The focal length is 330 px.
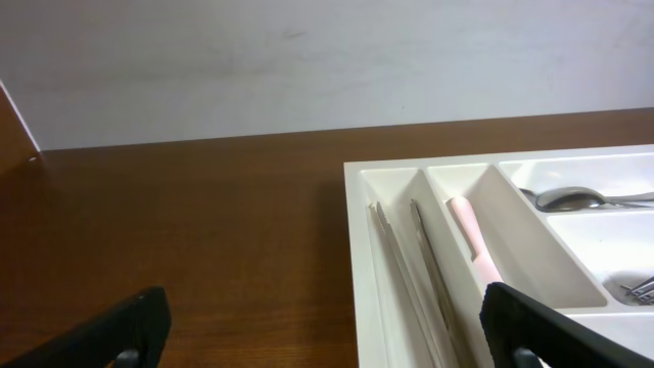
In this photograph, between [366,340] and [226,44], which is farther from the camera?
[226,44]

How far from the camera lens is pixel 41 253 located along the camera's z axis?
0.380 meters

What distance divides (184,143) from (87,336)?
60.7 cm

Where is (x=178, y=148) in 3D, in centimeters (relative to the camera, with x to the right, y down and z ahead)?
(-27.2, -6.6, 59.9)

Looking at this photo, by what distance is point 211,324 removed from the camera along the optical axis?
0.938 feet

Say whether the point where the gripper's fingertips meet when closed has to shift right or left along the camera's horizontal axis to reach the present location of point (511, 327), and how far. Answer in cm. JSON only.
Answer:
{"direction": "right", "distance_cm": 4.6}

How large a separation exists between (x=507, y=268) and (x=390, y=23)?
0.408 m

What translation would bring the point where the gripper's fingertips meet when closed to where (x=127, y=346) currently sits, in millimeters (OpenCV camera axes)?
(-46, 4, -18)

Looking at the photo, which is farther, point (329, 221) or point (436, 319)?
point (329, 221)

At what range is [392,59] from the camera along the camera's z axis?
55.9cm

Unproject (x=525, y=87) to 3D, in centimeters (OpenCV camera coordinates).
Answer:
(35.3, -17.5, 58.8)

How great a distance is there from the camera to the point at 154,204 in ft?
1.480

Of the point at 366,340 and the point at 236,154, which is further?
the point at 236,154

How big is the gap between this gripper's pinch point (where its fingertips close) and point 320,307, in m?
0.212

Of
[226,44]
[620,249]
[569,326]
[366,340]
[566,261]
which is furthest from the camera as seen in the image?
[226,44]

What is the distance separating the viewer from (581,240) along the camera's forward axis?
0.312 meters

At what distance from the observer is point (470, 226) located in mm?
361

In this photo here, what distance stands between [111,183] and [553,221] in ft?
1.905

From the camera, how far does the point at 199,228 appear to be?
0.401 meters

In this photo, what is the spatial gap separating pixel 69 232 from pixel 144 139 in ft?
0.868

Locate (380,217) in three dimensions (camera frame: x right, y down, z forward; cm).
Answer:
(6.1, 3.8, 38.9)

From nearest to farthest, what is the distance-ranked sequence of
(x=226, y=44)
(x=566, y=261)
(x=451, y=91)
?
(x=566, y=261) → (x=226, y=44) → (x=451, y=91)

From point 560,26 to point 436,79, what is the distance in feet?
0.682

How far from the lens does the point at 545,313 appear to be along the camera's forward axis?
0.236ft

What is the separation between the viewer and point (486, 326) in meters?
0.094

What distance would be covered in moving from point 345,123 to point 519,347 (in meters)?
0.561

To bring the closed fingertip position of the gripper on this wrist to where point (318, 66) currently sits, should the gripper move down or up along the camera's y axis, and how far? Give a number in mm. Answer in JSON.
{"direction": "up", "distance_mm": 235}
